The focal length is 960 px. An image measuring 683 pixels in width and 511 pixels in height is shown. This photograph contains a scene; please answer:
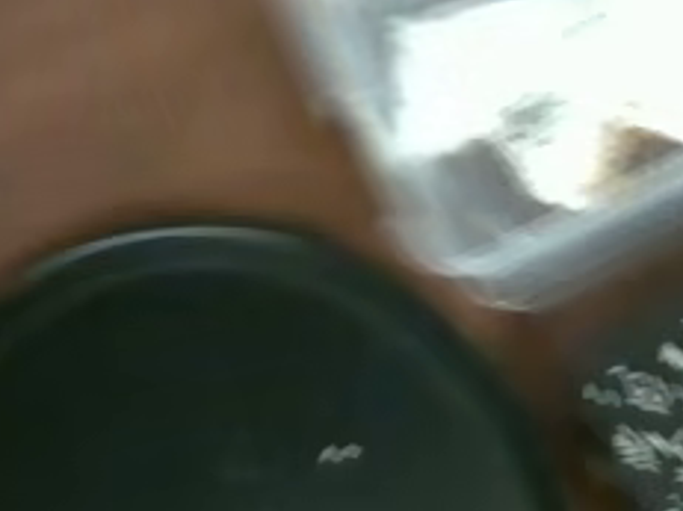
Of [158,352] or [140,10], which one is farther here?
[140,10]

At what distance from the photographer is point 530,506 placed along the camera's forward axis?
1.286 feet

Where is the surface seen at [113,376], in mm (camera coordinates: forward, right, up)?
(465, -103, -57)

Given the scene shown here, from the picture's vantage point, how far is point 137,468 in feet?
1.485

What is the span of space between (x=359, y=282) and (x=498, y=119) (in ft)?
0.318

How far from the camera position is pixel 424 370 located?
418mm

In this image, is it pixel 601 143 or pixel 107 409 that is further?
pixel 107 409

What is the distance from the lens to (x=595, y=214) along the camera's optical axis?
0.340 m

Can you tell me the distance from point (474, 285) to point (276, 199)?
10.7 cm

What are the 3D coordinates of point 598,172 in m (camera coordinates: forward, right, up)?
(0.380, 0.105, 0.034)

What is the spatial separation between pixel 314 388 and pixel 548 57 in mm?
176

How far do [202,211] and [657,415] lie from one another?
23.2cm

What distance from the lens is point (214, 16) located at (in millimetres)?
492

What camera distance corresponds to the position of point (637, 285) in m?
0.398

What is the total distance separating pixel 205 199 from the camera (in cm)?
47.3

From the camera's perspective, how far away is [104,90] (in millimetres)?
503

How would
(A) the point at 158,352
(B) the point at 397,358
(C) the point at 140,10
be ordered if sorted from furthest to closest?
(C) the point at 140,10, (A) the point at 158,352, (B) the point at 397,358

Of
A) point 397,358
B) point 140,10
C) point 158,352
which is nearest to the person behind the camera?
point 397,358

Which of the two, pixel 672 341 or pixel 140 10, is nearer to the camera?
pixel 672 341

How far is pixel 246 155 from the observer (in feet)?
1.545

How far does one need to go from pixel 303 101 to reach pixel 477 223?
0.353ft

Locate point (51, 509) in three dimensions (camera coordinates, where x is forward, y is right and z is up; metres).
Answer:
(0.462, -0.131, -0.118)

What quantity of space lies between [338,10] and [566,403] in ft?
0.630
